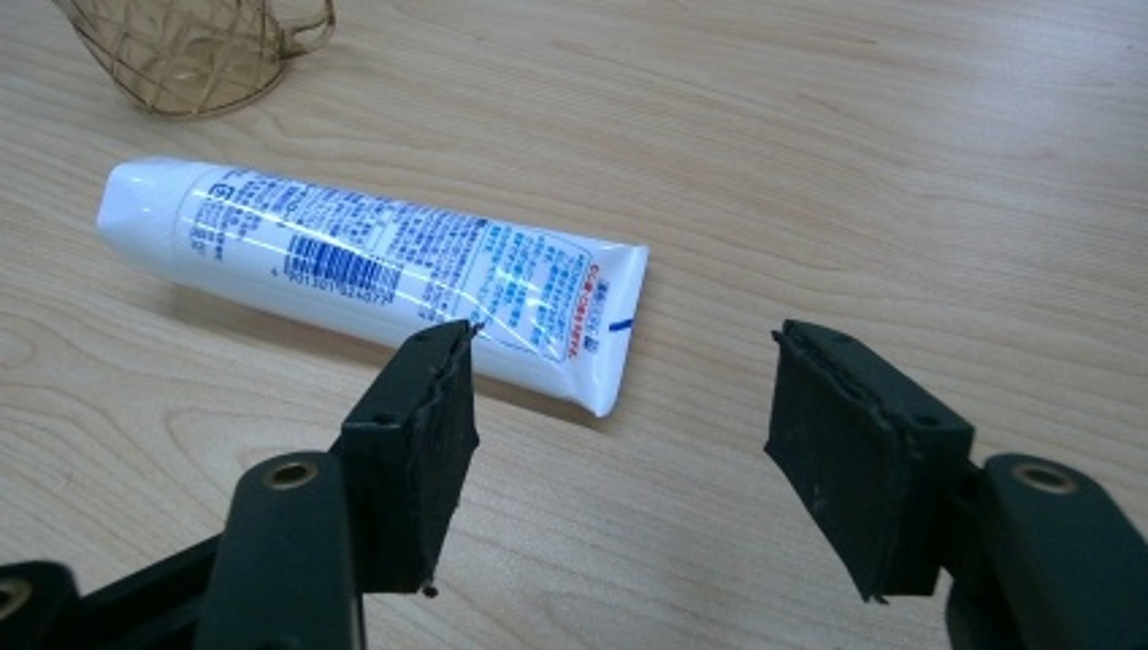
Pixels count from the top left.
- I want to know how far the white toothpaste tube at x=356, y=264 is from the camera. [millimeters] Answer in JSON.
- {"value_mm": 158}
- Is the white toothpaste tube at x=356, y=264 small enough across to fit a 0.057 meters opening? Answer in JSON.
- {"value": true}
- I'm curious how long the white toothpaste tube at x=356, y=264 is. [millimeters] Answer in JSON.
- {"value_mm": 153}
